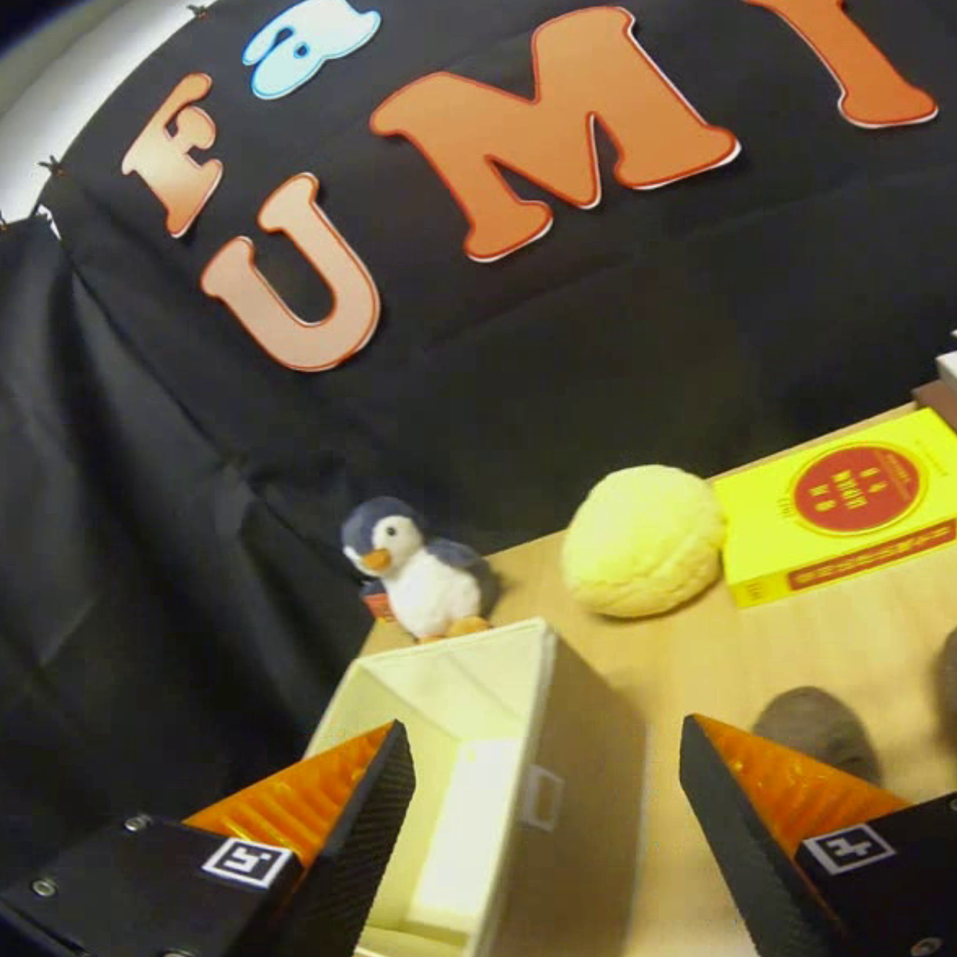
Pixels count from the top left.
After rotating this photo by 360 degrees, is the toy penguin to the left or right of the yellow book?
left
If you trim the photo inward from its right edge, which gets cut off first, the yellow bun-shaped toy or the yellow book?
the yellow book
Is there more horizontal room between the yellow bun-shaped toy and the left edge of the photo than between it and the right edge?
yes
